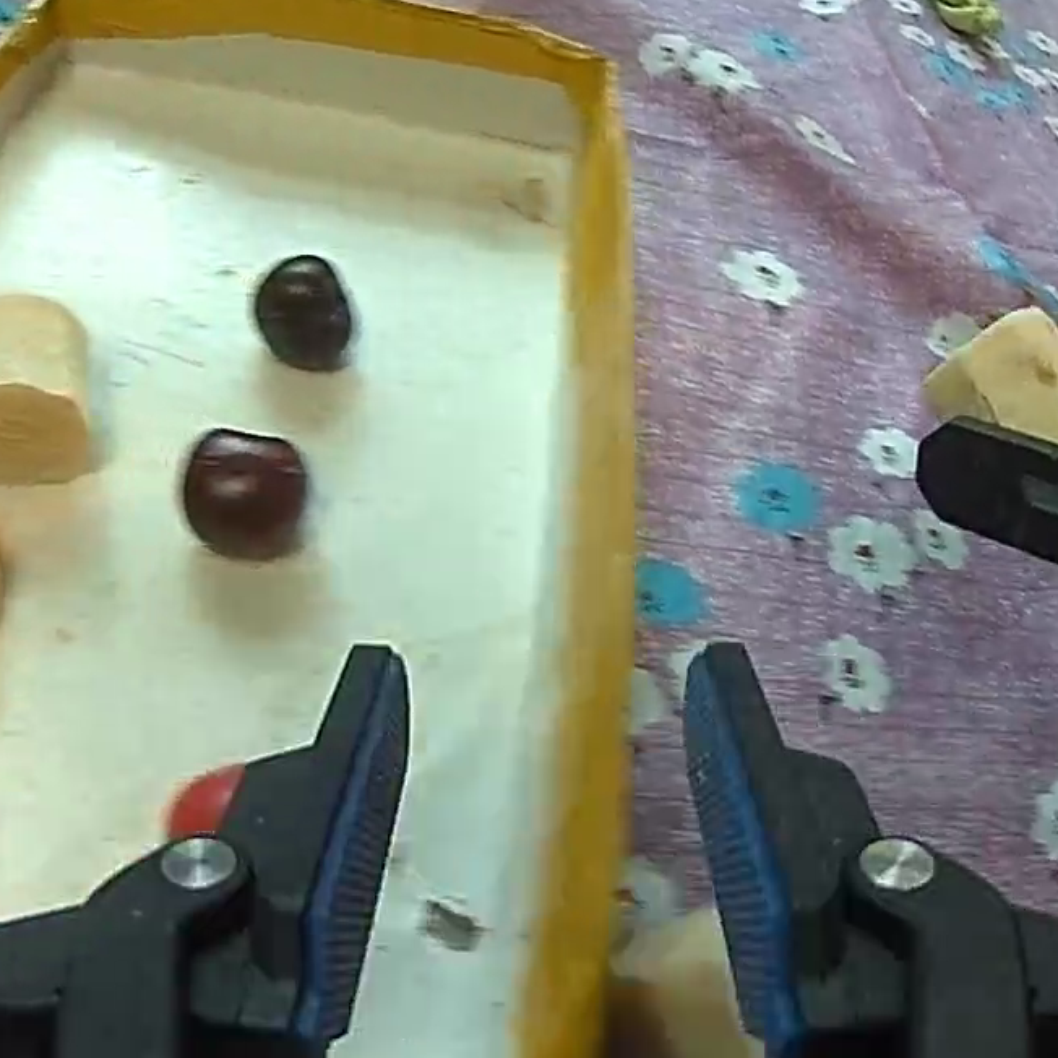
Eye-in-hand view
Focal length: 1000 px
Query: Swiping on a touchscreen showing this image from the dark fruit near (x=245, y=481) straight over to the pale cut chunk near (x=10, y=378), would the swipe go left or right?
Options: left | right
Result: left
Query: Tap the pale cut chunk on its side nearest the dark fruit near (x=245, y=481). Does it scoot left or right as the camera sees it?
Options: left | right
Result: left
